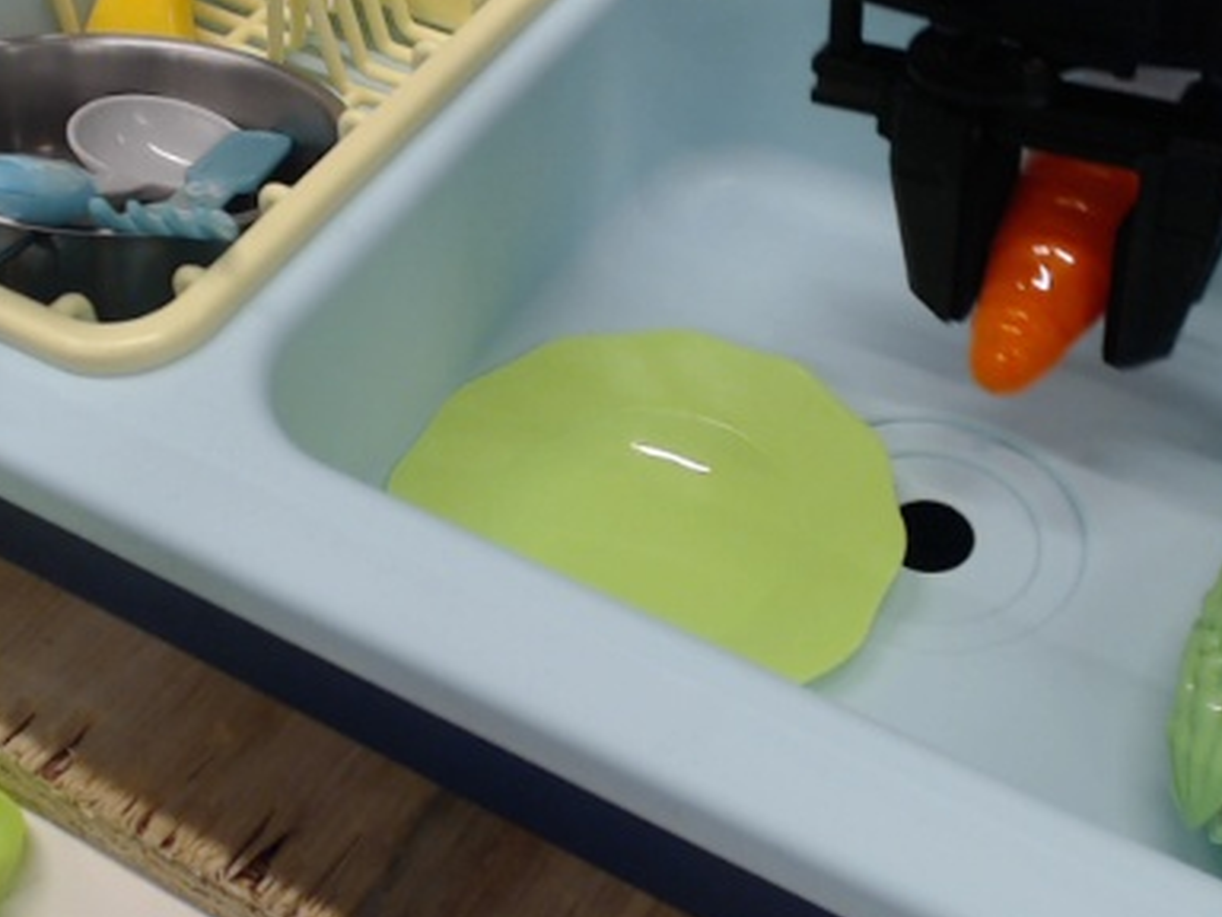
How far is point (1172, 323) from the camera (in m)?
0.35
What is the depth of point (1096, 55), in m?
0.32
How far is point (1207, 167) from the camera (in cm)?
32.4
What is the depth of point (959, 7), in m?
0.34
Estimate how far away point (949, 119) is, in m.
0.34
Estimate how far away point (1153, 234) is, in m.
0.34
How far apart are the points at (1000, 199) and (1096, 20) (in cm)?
6.2
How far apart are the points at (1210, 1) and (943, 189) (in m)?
0.06
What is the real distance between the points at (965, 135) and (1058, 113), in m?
0.02
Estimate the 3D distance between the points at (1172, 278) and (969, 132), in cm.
4.4
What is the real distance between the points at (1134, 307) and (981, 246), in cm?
3.7
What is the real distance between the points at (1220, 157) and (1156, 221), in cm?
1.7
